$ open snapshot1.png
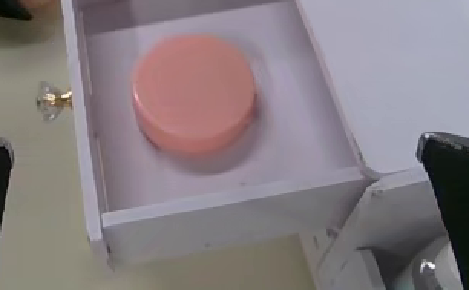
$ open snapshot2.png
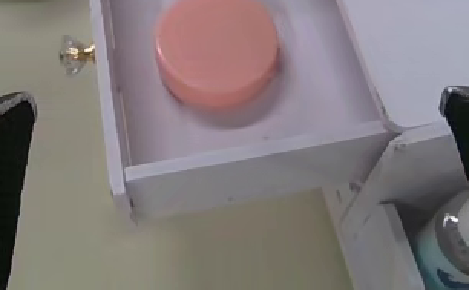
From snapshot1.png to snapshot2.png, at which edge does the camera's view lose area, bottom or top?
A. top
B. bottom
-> A
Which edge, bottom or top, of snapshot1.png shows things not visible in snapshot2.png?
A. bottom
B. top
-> B
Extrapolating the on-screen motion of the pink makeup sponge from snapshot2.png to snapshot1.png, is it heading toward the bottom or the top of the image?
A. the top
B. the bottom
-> B
